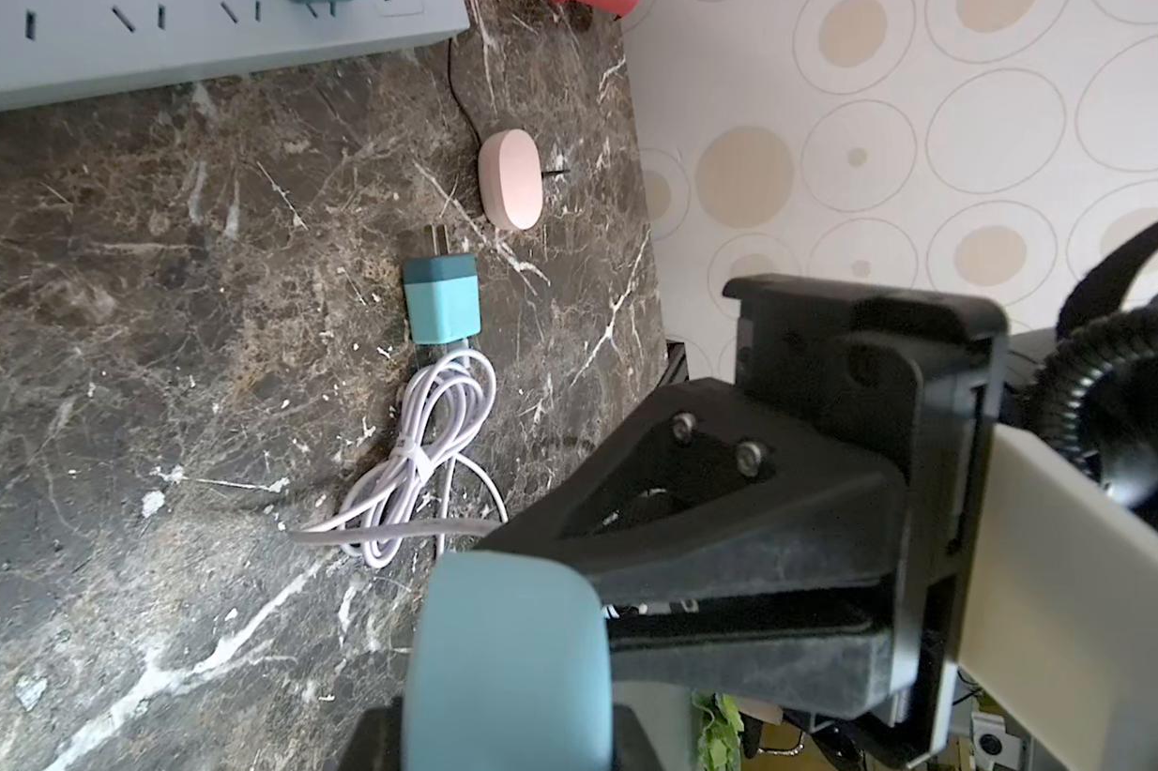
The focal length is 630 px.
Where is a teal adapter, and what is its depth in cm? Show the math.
Position in the image: (438, 277)
Endpoints: (407, 303), (478, 296)
Size in pixels = √((478 − 407)² + (303 − 296)²) = 71 px
Real size ≈ 4.1 cm
Distance = focal length × real size ÷ size in pixels = 630 × 4.1 ÷ 71 = 36.4 cm
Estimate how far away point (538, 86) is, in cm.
49.2
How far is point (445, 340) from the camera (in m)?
0.346
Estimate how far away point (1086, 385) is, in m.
0.140
